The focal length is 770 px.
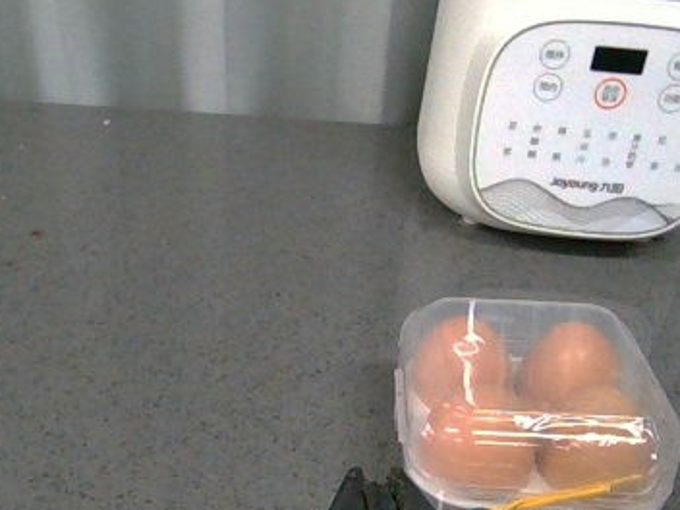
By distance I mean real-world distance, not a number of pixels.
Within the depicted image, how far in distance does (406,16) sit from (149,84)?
251 millimetres

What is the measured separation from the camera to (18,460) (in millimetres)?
316

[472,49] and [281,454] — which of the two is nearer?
[281,454]

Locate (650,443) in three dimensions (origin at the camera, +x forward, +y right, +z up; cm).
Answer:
(26.6, 10.7, -6.5)

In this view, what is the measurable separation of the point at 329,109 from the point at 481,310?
0.466 meters

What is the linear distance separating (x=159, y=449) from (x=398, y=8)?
0.517m

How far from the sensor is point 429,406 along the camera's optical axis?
0.286m

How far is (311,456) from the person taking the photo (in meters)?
0.334

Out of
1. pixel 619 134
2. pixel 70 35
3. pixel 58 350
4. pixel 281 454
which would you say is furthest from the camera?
pixel 70 35

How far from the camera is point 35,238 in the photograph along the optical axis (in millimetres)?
502

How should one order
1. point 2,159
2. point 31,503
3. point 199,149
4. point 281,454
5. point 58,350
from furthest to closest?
point 199,149
point 2,159
point 58,350
point 281,454
point 31,503

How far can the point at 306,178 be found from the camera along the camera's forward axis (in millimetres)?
636

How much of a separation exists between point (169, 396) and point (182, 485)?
0.061 meters

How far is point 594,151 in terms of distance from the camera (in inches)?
19.68

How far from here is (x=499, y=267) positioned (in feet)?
1.692

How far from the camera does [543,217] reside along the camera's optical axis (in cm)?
52.0

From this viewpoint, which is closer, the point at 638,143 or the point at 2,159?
the point at 638,143

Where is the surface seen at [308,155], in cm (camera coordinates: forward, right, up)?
(69.1, -2.9, 8.6)

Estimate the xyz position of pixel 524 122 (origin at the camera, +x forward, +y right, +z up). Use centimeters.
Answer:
(49.5, 11.4, 8.1)

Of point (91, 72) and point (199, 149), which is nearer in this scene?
point (199, 149)

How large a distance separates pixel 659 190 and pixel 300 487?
324 millimetres

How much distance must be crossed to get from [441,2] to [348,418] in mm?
311

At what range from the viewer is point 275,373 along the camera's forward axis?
388 millimetres
